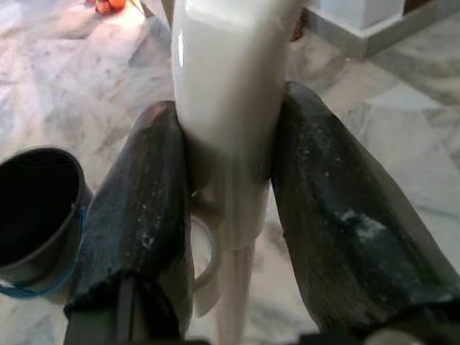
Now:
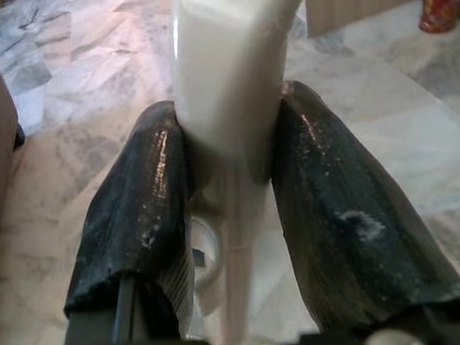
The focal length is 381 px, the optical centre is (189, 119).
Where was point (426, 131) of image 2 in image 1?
hidden
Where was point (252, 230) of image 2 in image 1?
on the gripper
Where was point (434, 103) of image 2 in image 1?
hidden
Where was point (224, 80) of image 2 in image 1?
moved
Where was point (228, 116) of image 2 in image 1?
moved
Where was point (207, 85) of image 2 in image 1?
moved
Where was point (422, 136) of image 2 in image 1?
hidden
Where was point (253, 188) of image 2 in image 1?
on the gripper
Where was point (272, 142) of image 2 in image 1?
on the gripper
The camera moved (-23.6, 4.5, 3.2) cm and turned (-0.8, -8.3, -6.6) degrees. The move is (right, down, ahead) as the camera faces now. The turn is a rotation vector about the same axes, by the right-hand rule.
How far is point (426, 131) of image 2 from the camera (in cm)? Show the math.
Match in image 1: hidden, so can't triangulate
Depth ≈ 97.3 cm
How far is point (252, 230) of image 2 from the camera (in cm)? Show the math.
Match in image 1: it moves with the camera, so can't triangulate
Depth ≈ 9.7 cm
